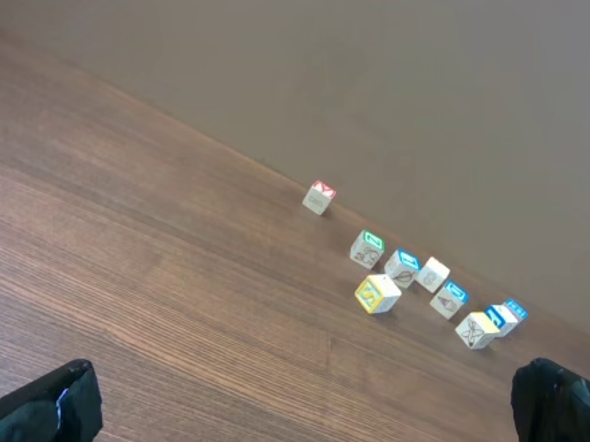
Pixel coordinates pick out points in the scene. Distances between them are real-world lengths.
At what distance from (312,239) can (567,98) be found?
371 millimetres

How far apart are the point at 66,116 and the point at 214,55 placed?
191mm

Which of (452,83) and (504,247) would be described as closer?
(452,83)

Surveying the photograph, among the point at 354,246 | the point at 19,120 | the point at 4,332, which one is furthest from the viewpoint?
the point at 354,246

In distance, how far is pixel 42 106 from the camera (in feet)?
1.523

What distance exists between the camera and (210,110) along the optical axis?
59.2 centimetres

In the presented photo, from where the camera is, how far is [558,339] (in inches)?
24.73

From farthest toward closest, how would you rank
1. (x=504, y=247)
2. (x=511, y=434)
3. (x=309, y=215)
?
1. (x=504, y=247)
2. (x=309, y=215)
3. (x=511, y=434)

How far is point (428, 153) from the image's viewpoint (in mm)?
589

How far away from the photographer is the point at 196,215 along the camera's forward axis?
1.442 feet

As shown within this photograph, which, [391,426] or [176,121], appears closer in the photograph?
[391,426]

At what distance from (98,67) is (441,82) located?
1.451ft

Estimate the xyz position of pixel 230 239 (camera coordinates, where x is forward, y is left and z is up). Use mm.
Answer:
(433, 63, -19)

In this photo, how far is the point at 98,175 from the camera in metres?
0.417

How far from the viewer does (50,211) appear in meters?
0.348

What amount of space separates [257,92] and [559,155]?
41.3 centimetres

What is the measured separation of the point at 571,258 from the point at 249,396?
0.575m

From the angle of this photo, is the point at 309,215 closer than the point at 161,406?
No

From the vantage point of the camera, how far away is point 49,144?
0.419m

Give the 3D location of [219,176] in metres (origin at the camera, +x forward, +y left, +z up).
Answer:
(0.529, 0.089, 0.053)

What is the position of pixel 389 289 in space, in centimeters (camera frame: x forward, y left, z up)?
(44.3, -9.7, -7.0)

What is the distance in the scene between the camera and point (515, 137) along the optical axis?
0.566 meters

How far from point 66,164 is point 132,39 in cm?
23.3
